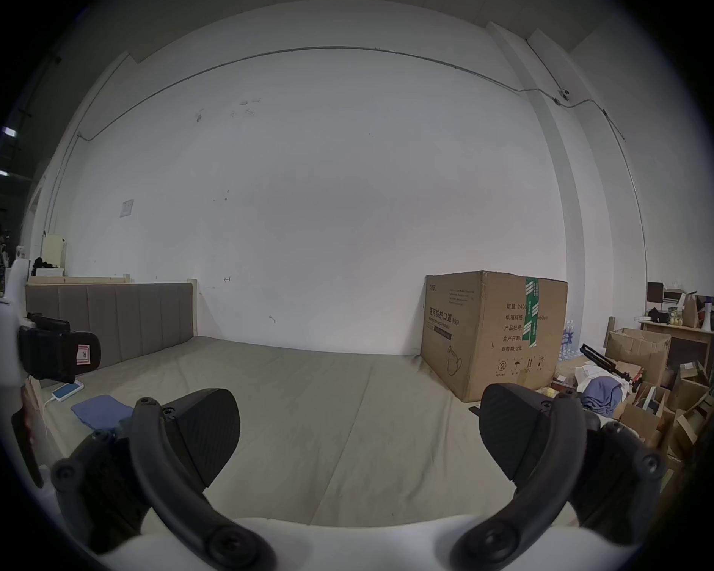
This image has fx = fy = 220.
the surface at <500, 420>/the surface at <184, 352> closer to camera ... the surface at <500, 420>
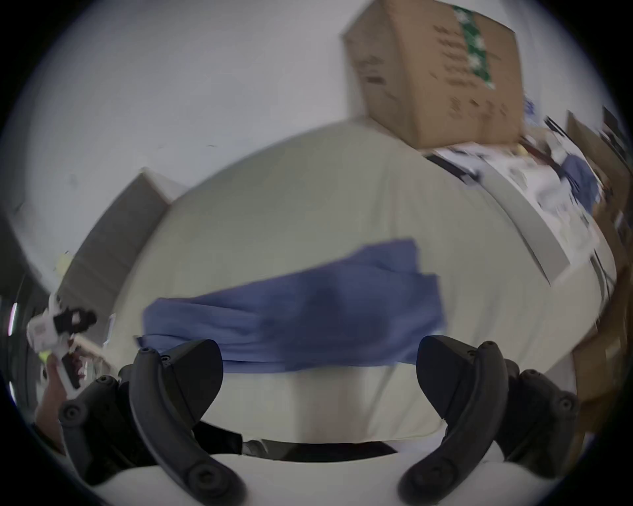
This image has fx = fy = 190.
the surface at <399, 376>/the surface at <168, 168> closer to camera ... the surface at <399, 376>
